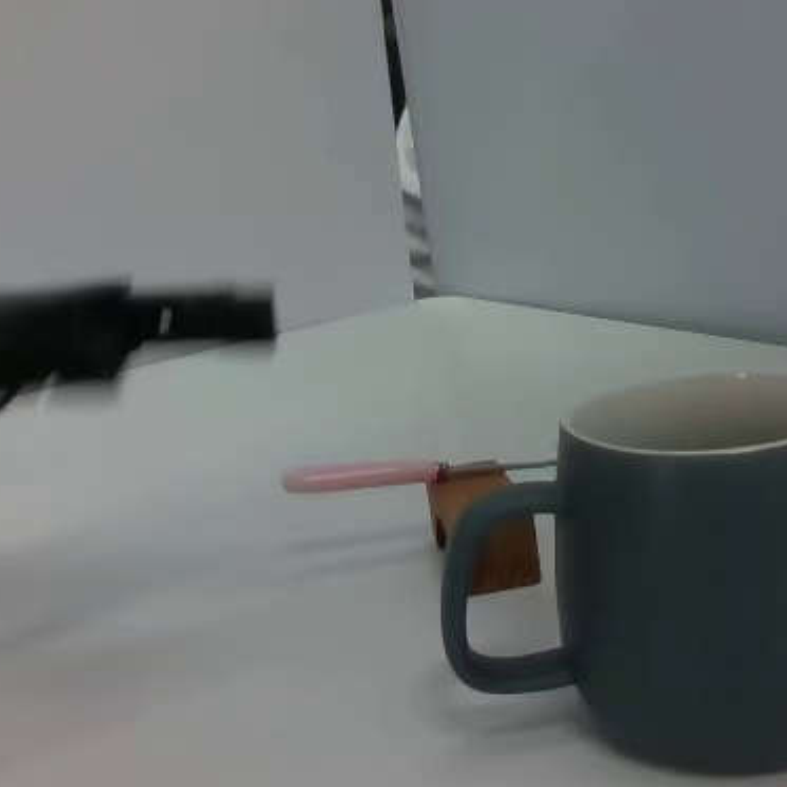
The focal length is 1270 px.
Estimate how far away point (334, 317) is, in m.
1.01
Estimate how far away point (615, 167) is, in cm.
85.9
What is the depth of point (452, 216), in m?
1.03
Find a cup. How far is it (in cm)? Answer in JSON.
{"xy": [731, 581], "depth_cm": 31.8}
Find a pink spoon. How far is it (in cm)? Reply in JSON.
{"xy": [378, 473], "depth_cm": 50.2}
